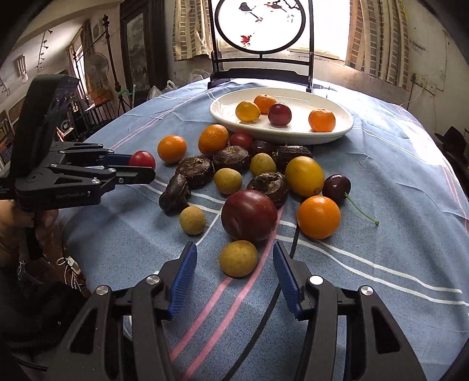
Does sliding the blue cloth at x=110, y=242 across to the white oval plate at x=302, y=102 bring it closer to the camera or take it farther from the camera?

farther

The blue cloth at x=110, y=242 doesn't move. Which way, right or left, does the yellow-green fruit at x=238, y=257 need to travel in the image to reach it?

left

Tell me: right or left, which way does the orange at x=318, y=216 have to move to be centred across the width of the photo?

left

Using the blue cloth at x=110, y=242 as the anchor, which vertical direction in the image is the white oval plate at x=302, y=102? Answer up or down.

up

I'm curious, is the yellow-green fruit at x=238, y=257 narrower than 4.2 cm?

yes

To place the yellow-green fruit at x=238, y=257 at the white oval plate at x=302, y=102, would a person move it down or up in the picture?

up

